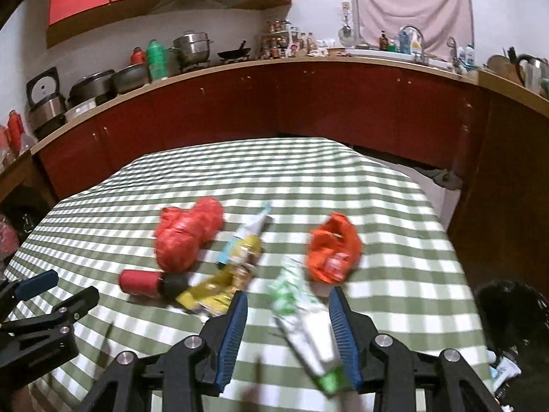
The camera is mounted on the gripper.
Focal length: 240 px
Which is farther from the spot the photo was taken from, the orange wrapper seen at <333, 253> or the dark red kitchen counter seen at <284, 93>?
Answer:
dark red kitchen counter
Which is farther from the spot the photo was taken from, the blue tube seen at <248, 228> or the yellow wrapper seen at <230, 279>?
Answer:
blue tube
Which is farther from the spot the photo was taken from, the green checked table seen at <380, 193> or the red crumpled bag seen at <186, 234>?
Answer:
green checked table
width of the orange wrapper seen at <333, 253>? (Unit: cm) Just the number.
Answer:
4.3
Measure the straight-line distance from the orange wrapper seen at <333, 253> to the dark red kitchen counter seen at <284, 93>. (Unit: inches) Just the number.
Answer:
77.0
